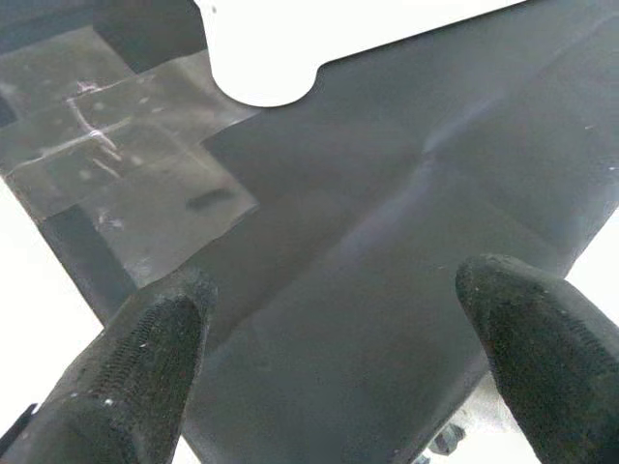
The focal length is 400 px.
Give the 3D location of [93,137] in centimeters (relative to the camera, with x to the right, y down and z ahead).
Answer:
(-12.0, -5.2, 21.3)

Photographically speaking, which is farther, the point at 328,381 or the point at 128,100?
the point at 128,100

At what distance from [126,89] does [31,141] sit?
0.196ft

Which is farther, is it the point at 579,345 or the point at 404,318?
the point at 404,318

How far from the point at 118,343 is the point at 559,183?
0.259 metres

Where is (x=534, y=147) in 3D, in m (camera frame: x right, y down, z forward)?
(0.143, -0.055, 0.251)

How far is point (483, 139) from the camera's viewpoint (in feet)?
0.815

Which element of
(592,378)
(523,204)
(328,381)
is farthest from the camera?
(523,204)

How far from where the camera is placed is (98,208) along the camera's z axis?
19.1 cm

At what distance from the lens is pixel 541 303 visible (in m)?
0.072

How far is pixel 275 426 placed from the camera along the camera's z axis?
15.5cm

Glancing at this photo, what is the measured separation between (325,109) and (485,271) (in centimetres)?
17.7

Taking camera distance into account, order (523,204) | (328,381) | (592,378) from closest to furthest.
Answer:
(592,378) < (328,381) < (523,204)

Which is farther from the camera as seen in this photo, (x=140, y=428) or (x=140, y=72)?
(x=140, y=72)

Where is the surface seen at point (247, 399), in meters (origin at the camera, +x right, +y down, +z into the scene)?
(-0.027, 0.067, 0.158)

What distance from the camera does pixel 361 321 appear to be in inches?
7.09

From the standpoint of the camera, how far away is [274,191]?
0.691 ft

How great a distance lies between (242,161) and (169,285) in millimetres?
146

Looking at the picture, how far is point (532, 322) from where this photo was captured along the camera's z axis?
0.240ft

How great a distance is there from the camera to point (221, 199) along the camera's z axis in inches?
8.03

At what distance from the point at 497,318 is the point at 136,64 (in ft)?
0.829

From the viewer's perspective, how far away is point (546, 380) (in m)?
0.069

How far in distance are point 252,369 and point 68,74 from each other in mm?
206
